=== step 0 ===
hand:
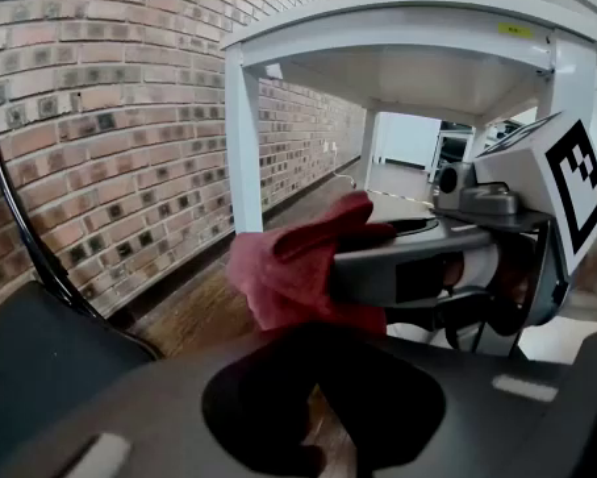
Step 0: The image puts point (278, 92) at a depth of 916mm.
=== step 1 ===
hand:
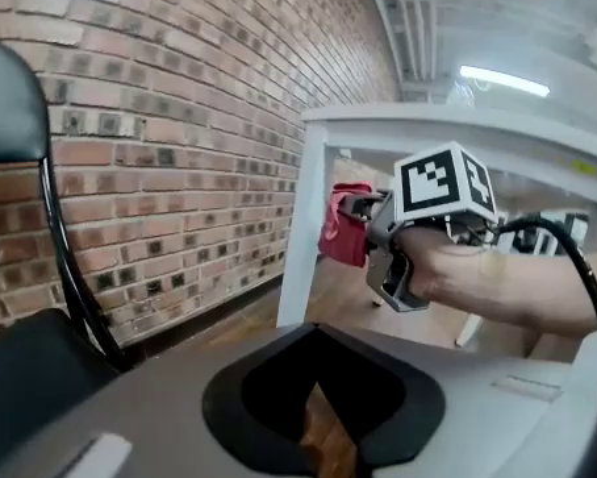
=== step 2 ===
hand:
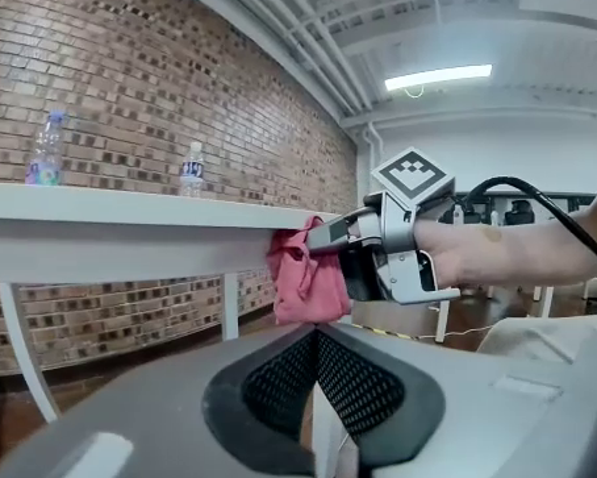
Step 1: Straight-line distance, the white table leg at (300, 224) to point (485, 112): 364mm.
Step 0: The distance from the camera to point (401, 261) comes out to 85mm.
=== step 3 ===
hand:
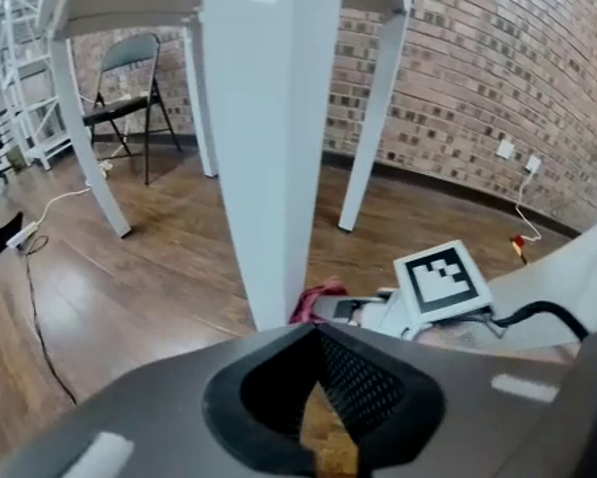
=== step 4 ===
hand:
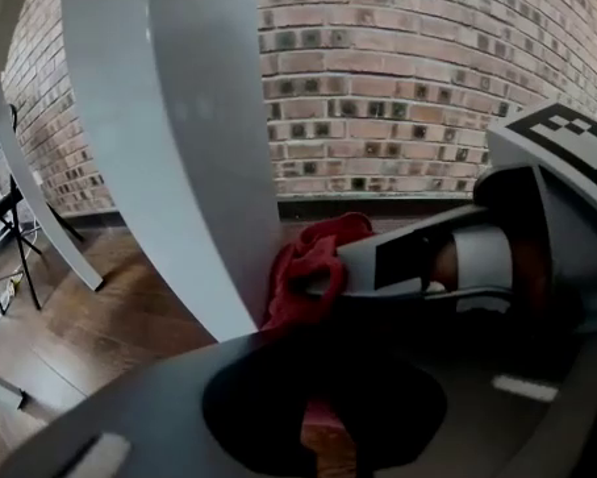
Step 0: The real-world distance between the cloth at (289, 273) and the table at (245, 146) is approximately 353mm.
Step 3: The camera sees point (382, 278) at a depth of 588mm.
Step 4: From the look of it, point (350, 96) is 441mm from the camera.
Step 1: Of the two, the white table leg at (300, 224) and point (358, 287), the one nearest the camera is the white table leg at (300, 224).
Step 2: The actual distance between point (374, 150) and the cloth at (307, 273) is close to 3268mm.
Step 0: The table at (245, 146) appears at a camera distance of 372mm.
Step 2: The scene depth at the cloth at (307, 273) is 219mm.
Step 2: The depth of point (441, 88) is 1923mm.
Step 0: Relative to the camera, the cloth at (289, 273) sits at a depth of 101mm.
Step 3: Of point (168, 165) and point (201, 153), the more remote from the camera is point (168, 165).
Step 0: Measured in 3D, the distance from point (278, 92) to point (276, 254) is 1138mm.
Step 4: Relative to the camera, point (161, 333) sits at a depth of 422mm.
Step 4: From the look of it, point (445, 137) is 473mm from the camera.
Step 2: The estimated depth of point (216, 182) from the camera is 1204mm.
